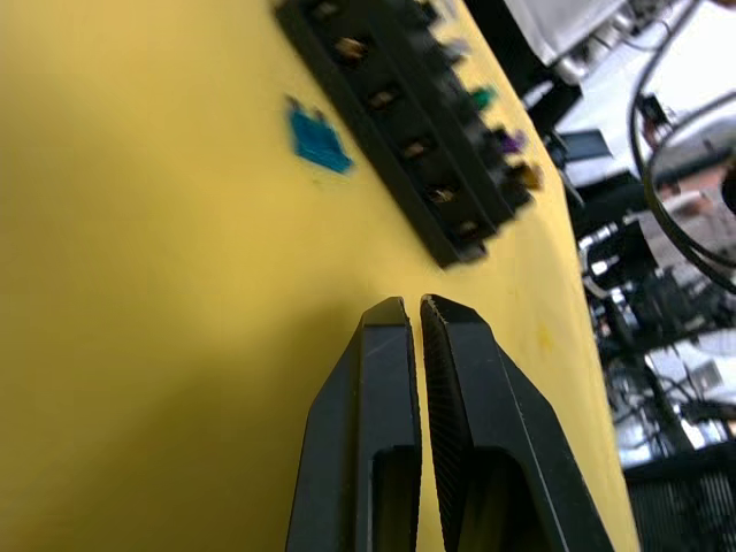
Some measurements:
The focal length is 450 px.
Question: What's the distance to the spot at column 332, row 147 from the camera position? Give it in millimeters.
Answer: The spot at column 332, row 147 is at a depth of 127 mm.

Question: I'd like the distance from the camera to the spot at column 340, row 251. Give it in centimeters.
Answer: From where the picture was taken, the spot at column 340, row 251 is about 11.8 cm away.

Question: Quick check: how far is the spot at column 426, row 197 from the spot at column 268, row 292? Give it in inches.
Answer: The spot at column 426, row 197 and the spot at column 268, row 292 are 2.8 in apart.

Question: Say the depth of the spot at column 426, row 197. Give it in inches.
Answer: Seen from the camera, the spot at column 426, row 197 lies at a depth of 5.7 in.

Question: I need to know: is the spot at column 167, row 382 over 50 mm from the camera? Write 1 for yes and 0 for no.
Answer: 1

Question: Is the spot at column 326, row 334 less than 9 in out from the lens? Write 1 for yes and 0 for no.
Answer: 1

